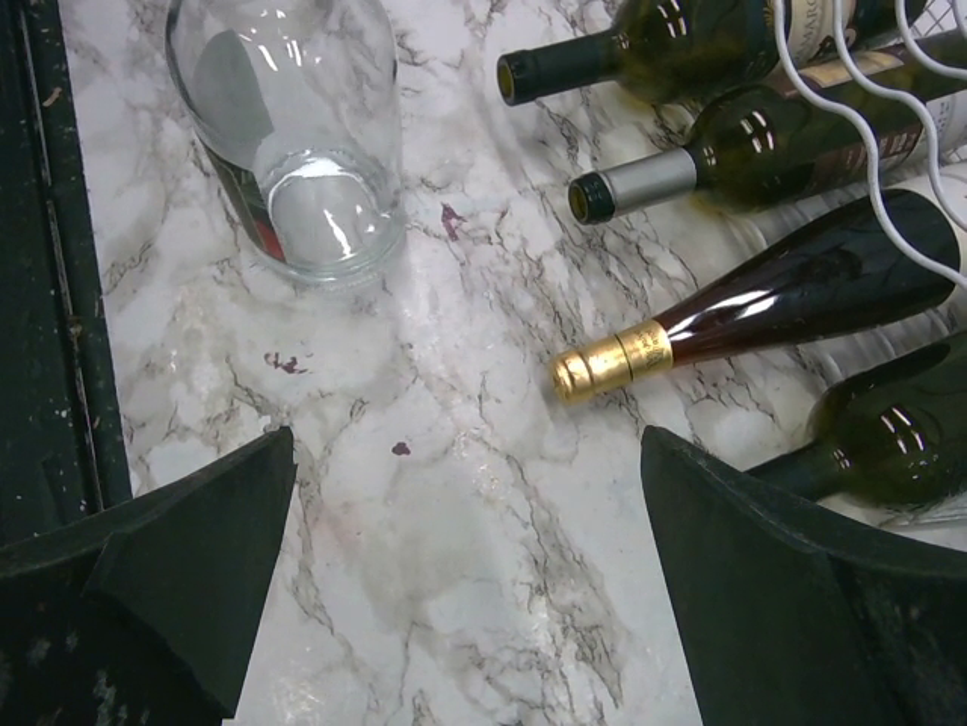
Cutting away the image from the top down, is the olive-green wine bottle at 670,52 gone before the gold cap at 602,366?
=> yes
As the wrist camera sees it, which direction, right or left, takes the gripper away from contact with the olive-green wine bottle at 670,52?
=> left
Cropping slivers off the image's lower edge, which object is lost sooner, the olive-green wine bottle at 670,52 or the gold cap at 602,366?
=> the gold cap
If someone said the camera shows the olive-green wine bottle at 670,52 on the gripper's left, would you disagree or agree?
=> disagree
